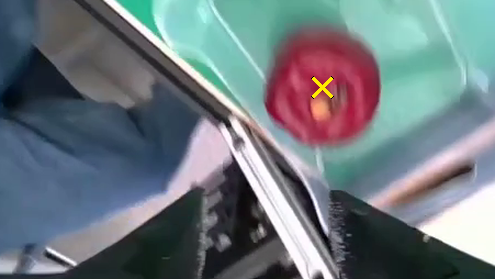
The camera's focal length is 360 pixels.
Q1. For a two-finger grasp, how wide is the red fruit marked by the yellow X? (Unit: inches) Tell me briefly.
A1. Maybe 2.3 inches.

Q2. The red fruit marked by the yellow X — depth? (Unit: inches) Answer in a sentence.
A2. I'd estimate 6.9 inches.

